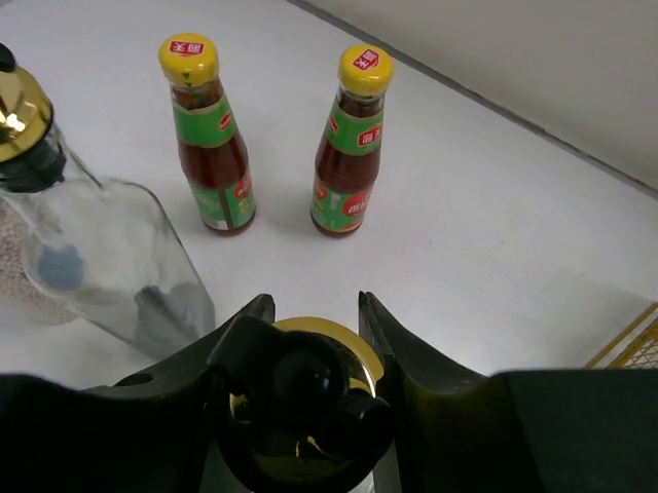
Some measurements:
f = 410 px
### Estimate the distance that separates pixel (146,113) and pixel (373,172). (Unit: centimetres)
28.3 centimetres.

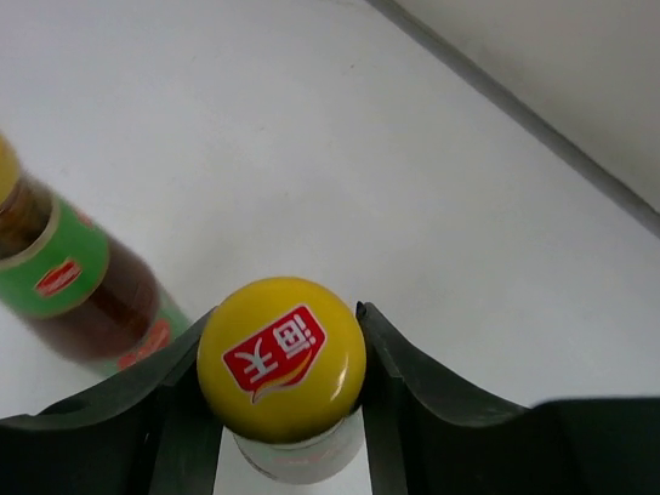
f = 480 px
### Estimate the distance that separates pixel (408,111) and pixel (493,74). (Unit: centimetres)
8.3 centimetres.

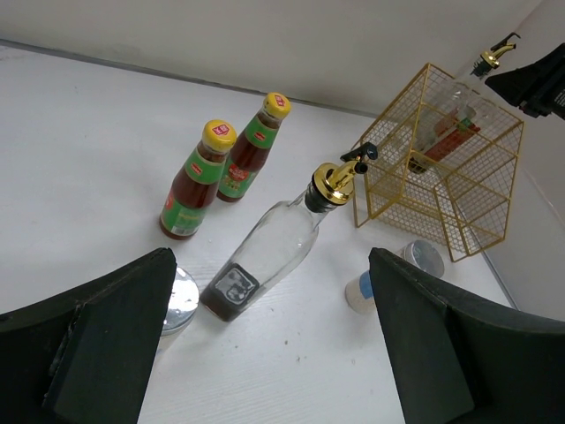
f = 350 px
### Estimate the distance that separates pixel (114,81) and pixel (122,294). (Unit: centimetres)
56.9 centimetres.

